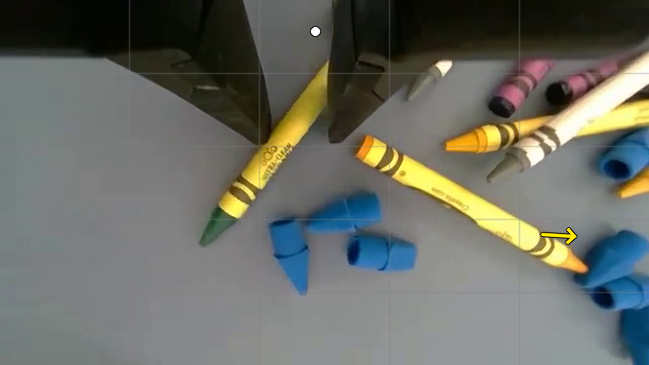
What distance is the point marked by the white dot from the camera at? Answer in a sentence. Seen from the camera, the point marked by the white dot lies at a depth of 10.7 centimetres.
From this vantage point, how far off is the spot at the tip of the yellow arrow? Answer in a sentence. The camera depth at the spot at the tip of the yellow arrow is 11.7 centimetres.
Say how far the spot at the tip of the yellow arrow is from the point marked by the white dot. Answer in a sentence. A string stretched from the spot at the tip of the yellow arrow to the point marked by the white dot would measure 11.5 centimetres.
